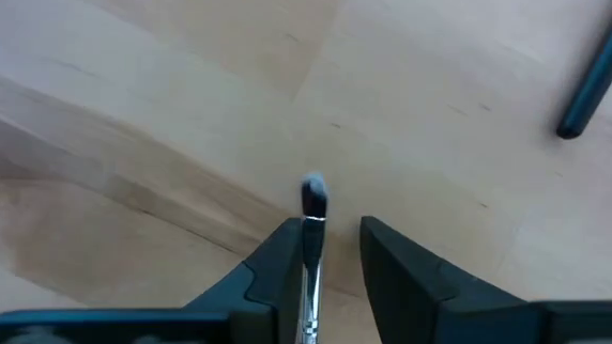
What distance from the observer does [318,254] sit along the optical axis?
0.11 m

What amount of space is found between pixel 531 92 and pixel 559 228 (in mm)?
45

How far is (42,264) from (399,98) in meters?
0.12

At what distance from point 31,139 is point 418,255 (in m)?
0.12

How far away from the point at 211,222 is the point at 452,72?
0.09 metres

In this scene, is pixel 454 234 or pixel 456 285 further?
pixel 454 234

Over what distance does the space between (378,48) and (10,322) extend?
0.10 m

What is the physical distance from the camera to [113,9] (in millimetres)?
103

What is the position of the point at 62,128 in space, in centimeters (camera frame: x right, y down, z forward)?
(-7.5, -1.3, 10.5)

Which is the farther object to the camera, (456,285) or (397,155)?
(397,155)

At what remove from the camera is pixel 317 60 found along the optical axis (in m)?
0.11

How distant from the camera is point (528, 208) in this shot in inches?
4.39

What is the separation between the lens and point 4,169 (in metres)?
0.11

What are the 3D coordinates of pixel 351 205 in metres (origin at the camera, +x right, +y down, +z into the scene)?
(0.014, 0.011, 0.110)

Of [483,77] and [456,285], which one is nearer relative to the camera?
[456,285]

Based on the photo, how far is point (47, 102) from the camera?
0.10 metres

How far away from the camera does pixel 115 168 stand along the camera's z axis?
0.11 m

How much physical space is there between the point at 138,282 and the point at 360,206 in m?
0.07

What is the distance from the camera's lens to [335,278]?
0.357ft

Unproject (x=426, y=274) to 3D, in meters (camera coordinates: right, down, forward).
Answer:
(0.024, 0.020, 0.069)

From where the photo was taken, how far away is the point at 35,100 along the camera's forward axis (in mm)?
104
